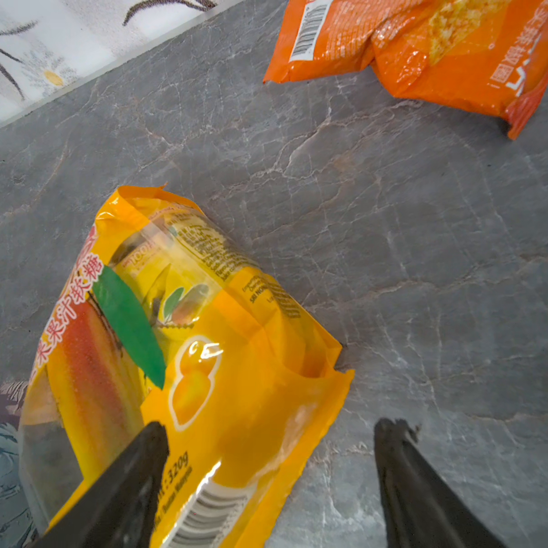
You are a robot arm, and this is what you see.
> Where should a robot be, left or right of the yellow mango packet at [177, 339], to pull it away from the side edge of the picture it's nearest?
Right.
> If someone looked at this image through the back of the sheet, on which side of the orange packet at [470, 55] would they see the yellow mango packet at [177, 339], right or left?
Right.
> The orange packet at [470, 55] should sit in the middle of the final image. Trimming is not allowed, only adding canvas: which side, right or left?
Right.
